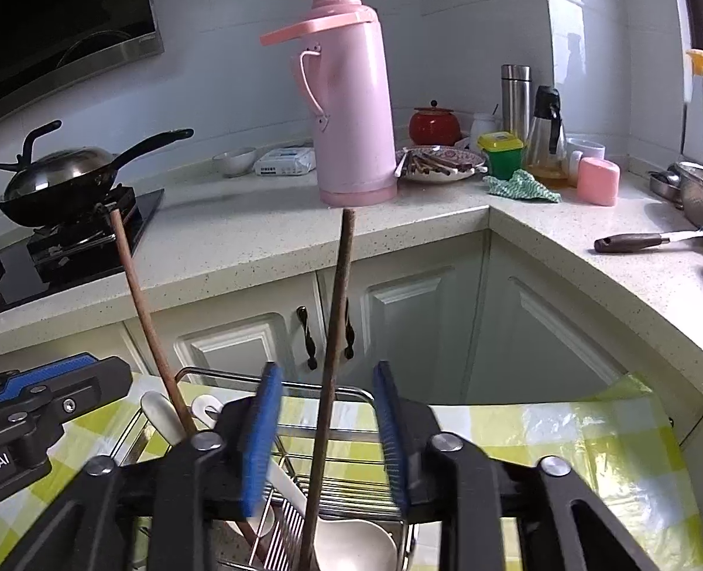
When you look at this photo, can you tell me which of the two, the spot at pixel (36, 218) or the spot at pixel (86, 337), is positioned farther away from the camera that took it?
My answer is the spot at pixel (36, 218).
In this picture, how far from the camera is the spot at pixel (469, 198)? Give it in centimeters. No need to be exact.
Looks like 56cm.
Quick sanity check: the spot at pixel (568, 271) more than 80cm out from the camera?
nope
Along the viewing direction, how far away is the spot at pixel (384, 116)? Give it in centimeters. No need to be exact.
It's roughly 52cm from the lens.
